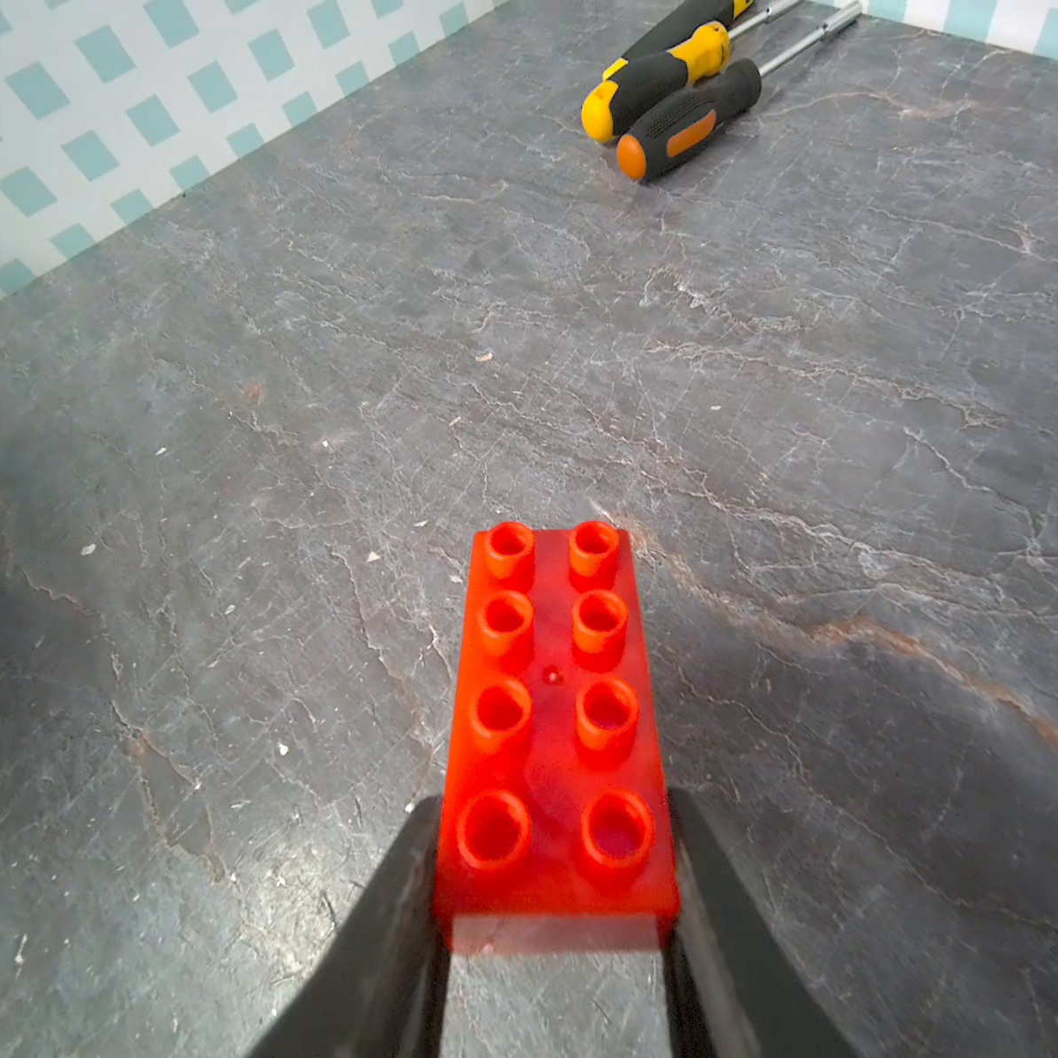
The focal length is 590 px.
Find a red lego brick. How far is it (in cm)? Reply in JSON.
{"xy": [557, 875], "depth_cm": 7.9}
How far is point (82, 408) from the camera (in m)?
0.378
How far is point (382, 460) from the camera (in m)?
0.285
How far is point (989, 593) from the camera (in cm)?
18.8
